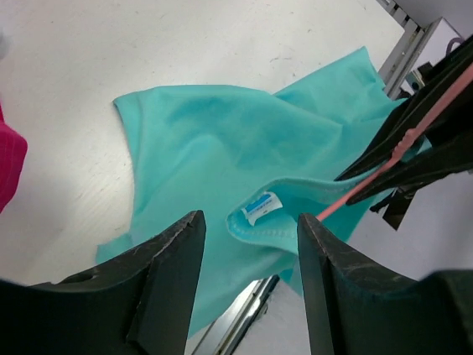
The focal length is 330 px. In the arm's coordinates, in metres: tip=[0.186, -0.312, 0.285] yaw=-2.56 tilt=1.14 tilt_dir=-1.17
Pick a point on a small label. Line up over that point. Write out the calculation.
Small label: at (267, 203)
Spot straight below the gripper: (175, 240)
Offset right in the picture ≈ 0.030 m
Offset up in the picture ≈ 0.017 m
Picture right, in the arm's axes = (cos(yaw), sin(yaw)) = (cos(-2.56), sin(-2.56)) = (-0.836, -0.549)
Picture up, in the arm's axes = (-sin(yaw), cos(yaw)) = (0.549, -0.836)
Move = offset right · picture right + offset up · picture up = 0.030 · (-0.836, -0.549) + 0.017 · (0.549, -0.836) = (-0.016, -0.031) m
Target = tip + move = (0.186, -0.312) + (-0.016, -0.031) = (0.170, -0.343) m
Length of the move = √((-0.016)² + (-0.031)²) = 0.035 m
Already lined up (within 0.02 m)? 0.035 ≥ 0.02, so no
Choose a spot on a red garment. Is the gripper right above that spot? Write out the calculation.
Red garment: at (13, 145)
Spot straight below the gripper: (175, 240)
Offset right in the picture ≈ -0.134 m
Offset up in the picture ≈ 0.059 m
Picture right, in the arm's axes = (cos(yaw), sin(yaw)) = (cos(-2.56), sin(-2.56)) = (-0.836, -0.549)
Picture up, in the arm's axes = (-sin(yaw), cos(yaw)) = (0.549, -0.836)
Move = offset right · picture right + offset up · picture up = -0.134 · (-0.836, -0.549) + 0.059 · (0.549, -0.836) = (0.144, 0.024) m
Target = tip + move = (0.186, -0.312) + (0.144, 0.024) = (0.330, -0.288) m
Length of the move = √(0.144² + 0.024²) = 0.146 m
Lined up (within 0.02 m)? 0.146 ≥ 0.02, so no
